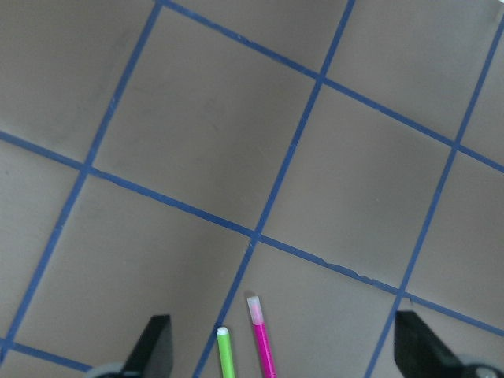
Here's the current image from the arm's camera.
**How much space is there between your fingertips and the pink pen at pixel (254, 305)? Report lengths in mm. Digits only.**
354

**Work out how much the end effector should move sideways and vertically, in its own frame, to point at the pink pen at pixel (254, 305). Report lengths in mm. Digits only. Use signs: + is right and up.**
[-11, -137]

